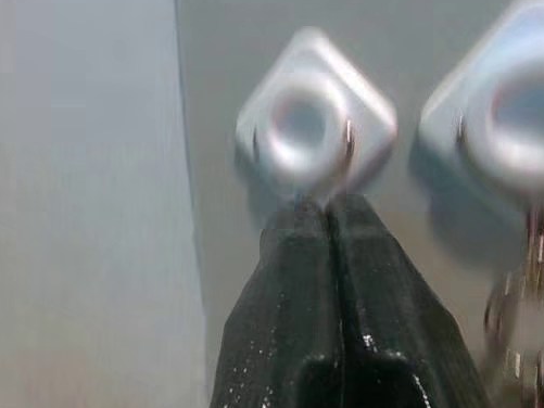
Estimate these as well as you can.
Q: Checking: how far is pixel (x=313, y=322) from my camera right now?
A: ~6 centimetres
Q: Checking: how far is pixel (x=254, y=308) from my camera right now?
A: ~6 centimetres
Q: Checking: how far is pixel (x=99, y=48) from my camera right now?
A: ~16 centimetres
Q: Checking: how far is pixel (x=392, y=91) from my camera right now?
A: ~10 centimetres
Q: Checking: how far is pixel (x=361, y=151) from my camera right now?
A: ~10 centimetres
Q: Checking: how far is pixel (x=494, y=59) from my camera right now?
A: ~9 centimetres
